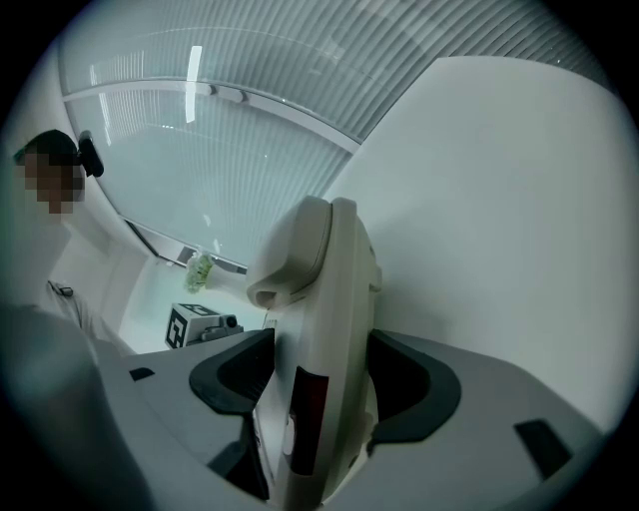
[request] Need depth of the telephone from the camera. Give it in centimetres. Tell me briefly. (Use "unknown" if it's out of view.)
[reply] Roughly 6cm.
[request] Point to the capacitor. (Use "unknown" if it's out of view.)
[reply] unknown
